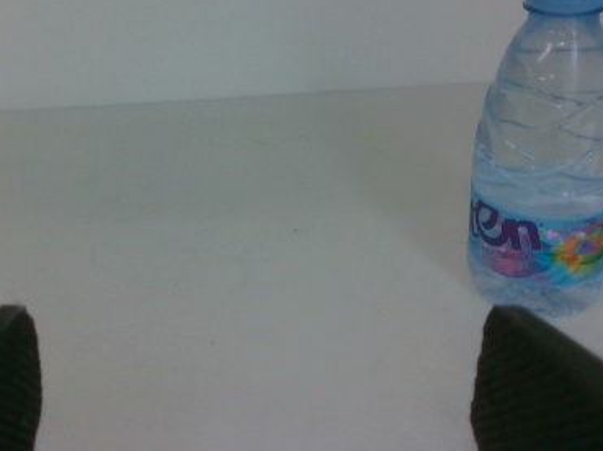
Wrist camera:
Could you work out how far sideways the hand must move to line up with the bottle? [inches] A rough figure will do.
right by 5 inches

The bottle — how far ahead of the fingertips along the approach axis? [inches] A rough figure will do.
8 inches

